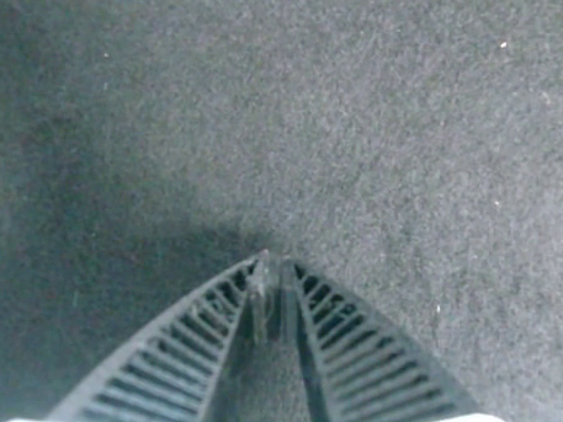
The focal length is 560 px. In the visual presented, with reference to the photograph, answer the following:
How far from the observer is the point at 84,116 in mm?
148

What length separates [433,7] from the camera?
0.139 metres

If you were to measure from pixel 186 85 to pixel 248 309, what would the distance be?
0.065m

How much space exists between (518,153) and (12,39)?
0.445 ft

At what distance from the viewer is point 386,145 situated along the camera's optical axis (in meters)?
0.138

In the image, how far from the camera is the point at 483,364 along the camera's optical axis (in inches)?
5.19

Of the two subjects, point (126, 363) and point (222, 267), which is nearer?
point (126, 363)

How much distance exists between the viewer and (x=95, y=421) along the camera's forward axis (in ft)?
0.271

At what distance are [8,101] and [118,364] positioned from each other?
9.3cm

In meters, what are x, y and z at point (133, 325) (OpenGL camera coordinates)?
(-0.037, -0.028, -0.142)

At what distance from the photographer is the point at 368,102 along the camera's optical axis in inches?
5.50

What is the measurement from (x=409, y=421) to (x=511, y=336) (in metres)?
0.061

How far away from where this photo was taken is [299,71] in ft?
0.467

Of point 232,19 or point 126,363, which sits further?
point 232,19

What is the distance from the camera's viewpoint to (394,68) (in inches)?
5.49

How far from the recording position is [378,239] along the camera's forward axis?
13.7cm

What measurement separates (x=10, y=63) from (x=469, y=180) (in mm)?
125

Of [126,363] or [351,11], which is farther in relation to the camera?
[351,11]

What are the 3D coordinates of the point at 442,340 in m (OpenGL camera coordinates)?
(0.038, -0.030, -0.133)

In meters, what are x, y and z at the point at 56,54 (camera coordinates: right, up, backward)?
(-0.061, 0.042, -0.151)

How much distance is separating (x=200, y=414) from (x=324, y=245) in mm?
62
